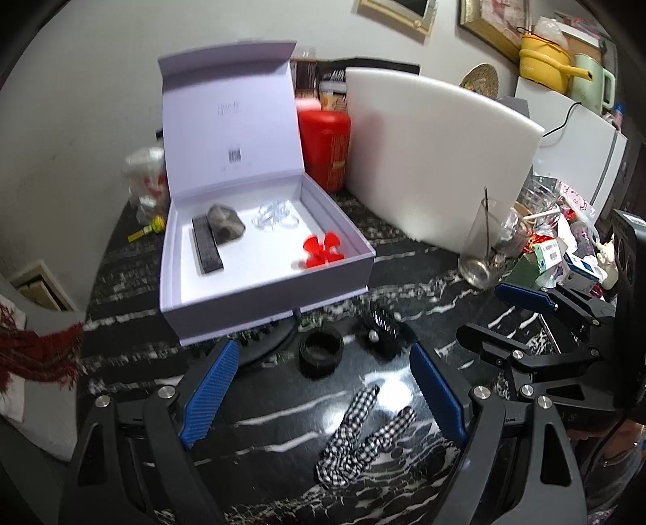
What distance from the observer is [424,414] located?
19.1 centimetres

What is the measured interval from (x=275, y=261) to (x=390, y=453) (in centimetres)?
25.6

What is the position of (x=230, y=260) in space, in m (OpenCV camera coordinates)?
(-0.120, -0.016, 0.311)

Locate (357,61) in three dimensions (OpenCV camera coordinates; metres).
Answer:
(0.069, -0.411, 0.346)

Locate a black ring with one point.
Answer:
(320, 350)

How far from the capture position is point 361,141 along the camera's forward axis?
37.6 cm

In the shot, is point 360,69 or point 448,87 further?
point 360,69

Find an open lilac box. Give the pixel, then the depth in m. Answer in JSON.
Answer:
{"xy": [259, 311], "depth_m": 0.240}

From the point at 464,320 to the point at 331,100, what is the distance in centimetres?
46.3

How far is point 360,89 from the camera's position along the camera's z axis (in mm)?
318

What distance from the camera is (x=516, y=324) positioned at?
0.27m

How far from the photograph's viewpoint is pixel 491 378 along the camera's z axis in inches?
8.42

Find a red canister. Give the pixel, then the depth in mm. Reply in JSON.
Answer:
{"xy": [325, 150], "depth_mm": 378}

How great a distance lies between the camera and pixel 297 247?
33.7cm

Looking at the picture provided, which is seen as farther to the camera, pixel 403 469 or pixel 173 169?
pixel 173 169

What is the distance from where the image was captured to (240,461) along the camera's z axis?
15.3 cm

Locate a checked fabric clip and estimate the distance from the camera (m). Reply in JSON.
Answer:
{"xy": [345, 451], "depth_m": 0.154}

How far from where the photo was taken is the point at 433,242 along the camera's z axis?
367 mm

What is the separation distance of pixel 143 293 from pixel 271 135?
304 mm

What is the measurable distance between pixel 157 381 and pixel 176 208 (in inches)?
10.21

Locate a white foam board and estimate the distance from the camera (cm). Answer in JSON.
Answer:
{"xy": [436, 170], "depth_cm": 29.9}

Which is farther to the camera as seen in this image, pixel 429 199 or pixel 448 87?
pixel 429 199

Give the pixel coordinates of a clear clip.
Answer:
[275,216]
